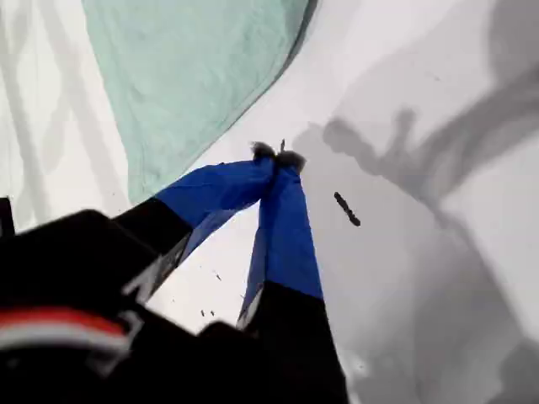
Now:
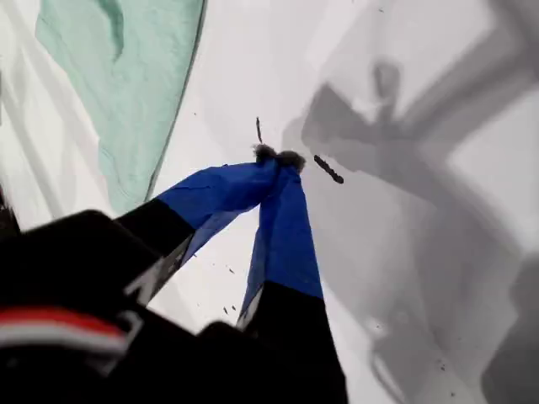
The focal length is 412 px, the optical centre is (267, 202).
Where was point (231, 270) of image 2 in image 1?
[218, 276]
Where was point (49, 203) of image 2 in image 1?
[22, 155]
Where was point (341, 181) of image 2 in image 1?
[357, 223]
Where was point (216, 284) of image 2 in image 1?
[198, 285]
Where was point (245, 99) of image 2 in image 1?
[273, 117]
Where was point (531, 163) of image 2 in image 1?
out of view
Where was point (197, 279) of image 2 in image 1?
[178, 275]
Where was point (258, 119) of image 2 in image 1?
[283, 141]
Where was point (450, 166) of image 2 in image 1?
[471, 240]
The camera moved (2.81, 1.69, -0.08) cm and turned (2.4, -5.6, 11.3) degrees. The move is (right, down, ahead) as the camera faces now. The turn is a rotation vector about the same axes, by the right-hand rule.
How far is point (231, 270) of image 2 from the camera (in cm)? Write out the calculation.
Match in image 1: (218, 276)
Lens distortion: small
Corrected for the turn = (218, 276) rotated by (-2.4, 5.6, -11.3) degrees = (275, 298)
Parallax in x = 275 − 231 = 44 px
Pixels from centre = 275 − 267 = 8 px
Depth = (focal length × move right − pixels from centre × move ahead) / parallax = (412 × 2.81 − 8 × (-0.08)) / 44 = (1157.72 − (-0.64)) / 44 = 1158.36 / 44 = 26.3 cm
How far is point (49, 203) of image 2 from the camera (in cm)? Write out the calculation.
Match in image 1: (22, 155)
Lens distortion: small
Corrected for the turn = (22, 155) rotated by (-2.4, 5.6, -11.3) degrees = (71, 217)
Parallax in x = 71 − 49 = 22 px
Pixels from centre = 71 − 267 = -196 px
Depth = (focal length × move right − pixels from centre × move ahead) / parallax = (412 × 2.81 − (-196) × (-0.08)) / 22 = (1157.72 − 15.68) / 22 = 1142.04 / 22 = 51.9 cm
